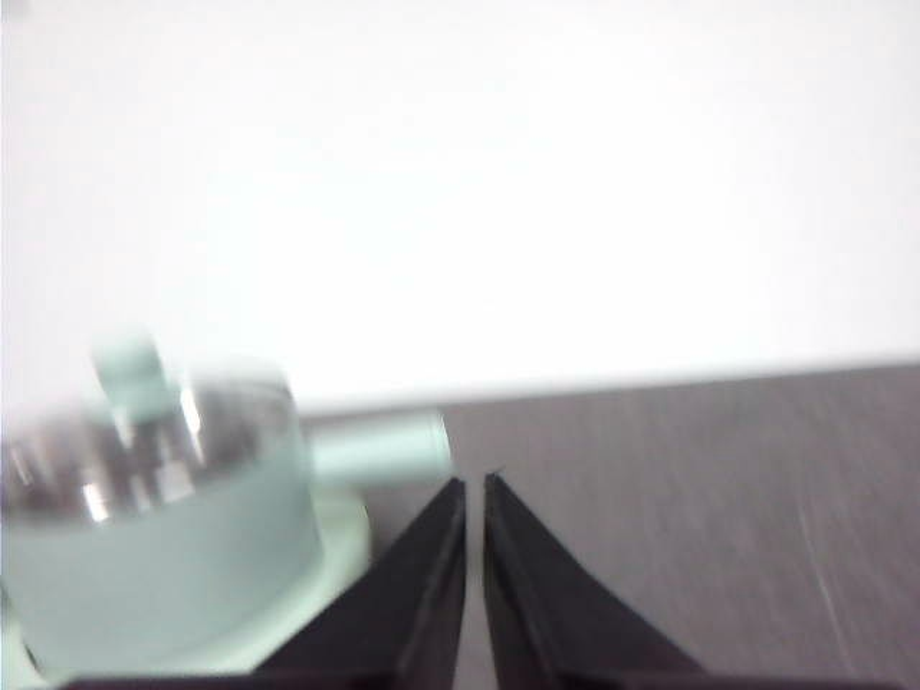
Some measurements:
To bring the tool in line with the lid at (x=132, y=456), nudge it left.
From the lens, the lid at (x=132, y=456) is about thirty-five centimetres away.
